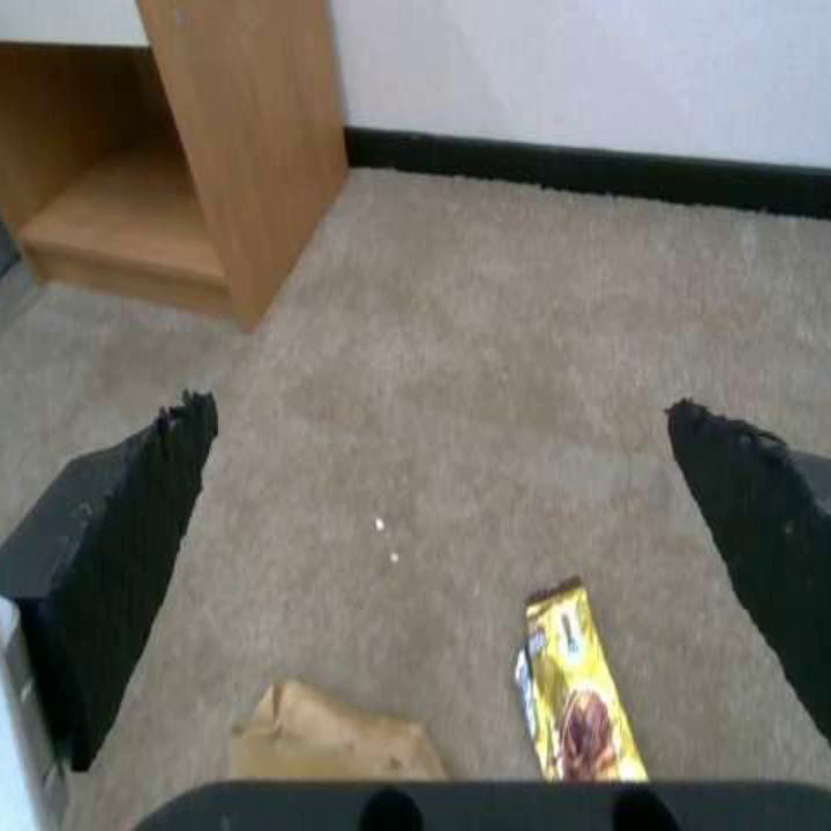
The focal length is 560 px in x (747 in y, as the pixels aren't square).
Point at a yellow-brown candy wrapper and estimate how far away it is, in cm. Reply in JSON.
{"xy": [577, 693], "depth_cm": 43.2}
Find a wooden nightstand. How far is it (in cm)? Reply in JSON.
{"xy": [191, 151], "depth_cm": 60.3}
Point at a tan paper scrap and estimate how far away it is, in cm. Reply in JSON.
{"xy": [329, 732], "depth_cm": 43.3}
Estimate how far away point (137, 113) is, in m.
0.98
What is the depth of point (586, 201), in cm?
80.4
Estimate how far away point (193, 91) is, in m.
0.59
